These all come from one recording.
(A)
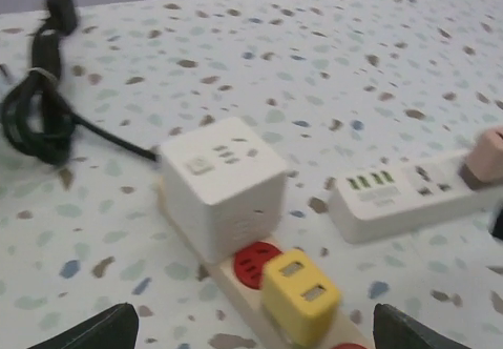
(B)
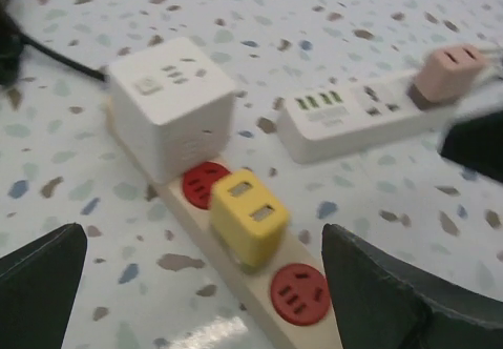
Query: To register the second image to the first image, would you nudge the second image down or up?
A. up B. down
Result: B. down
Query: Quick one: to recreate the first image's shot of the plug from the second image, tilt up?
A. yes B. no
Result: A. yes
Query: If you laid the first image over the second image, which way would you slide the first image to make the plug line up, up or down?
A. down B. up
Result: B. up
